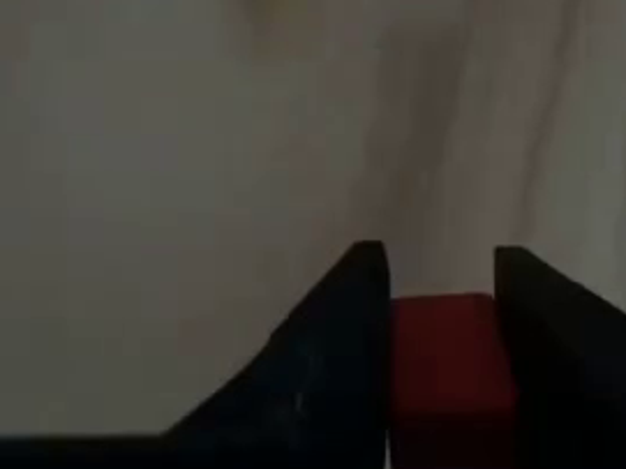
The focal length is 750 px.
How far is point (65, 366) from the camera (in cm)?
17.6
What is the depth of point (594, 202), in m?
0.214
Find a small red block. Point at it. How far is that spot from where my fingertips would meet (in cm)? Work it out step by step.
Where the fingertips would meet: pixel (443, 273), depth ≈ 10.9 cm
Small red block: pixel (446, 398), depth ≈ 7.7 cm
Ahead = object depth - fingertip depth = 7.7 - 10.9 = -3.2 cm
Right of the fingertips ≈ -0.3 cm
Down from the fingertips ≈ 0.8 cm
Straight-line distance = √(ahead² + right² + down²) = √((-3.2)² + (-0.3)² + 0.8²) = 3.3 cm
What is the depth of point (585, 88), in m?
0.218
